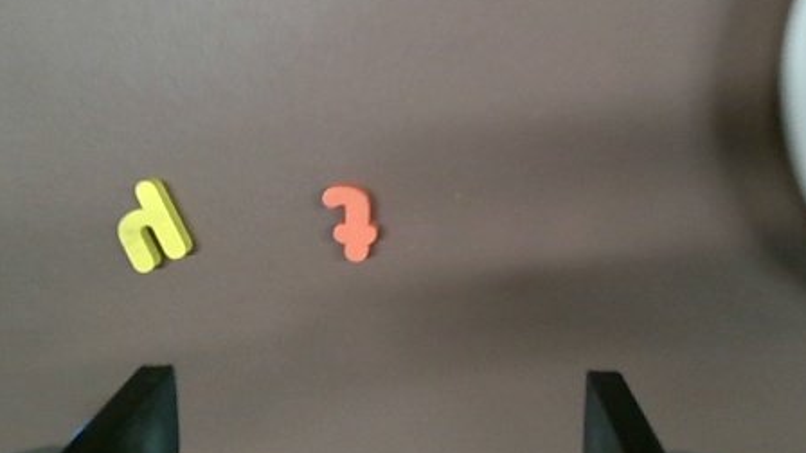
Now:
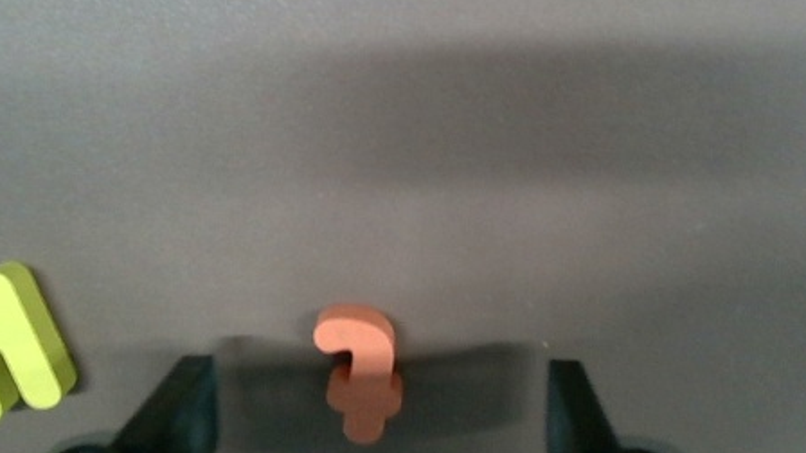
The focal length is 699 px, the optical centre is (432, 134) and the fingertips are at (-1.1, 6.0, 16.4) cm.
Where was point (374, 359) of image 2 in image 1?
[358, 210]
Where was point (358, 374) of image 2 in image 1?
[350, 219]
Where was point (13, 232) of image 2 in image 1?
[153, 162]
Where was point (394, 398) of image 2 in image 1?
[372, 232]
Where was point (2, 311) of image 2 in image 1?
[151, 204]
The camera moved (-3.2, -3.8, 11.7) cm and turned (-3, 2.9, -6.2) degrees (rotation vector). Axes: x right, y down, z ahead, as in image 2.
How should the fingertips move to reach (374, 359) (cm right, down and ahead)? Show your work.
Match in image 1: (358, 210)
Lens distortion: small
With the camera's turn undone = (358, 210) rotated by (3, -2.9, 6.2) degrees = (317, 163)
Shift in y = 163 − 359 = -196 px
Pixels from centre = 163 − 134 = 29 px
Depth = (focal length × move down − pixels from centre × move ahead) ÷ shift = (699 × (-3.8) − 29 × 11.7) ÷ (-196) = (-2656.2 − 339.3) ÷ (-196) = -2995.5 ÷ (-196) = 15.3 cm
Right of the camera = (x − centre x) × depth ÷ focal length = (374 − 432) × 15.3 ÷ 699 = -1.3 cm
Down from the camera = (y − centre y) × depth ÷ focal length = (359 − 134) × 15.3 ÷ 699 = 4.9 cm
Offset = (right, down, depth) − fingertips = (-1.3, 4.9, 15.3) − (-1.1, 6.0, 16.4) = (-0.2, -1.1, -1.1) cm
Between the fingers? maybe
